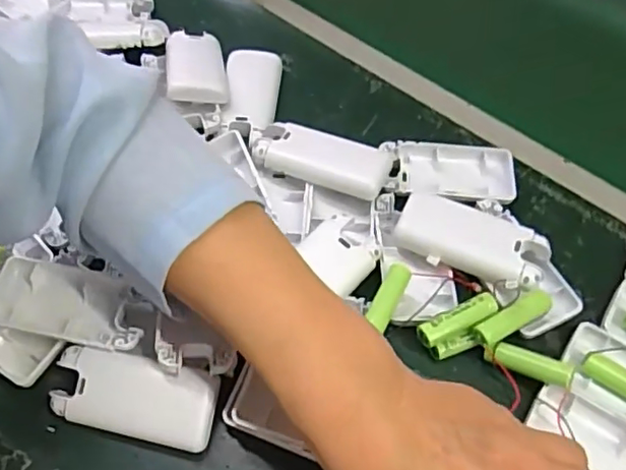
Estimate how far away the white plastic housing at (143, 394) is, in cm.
34.9
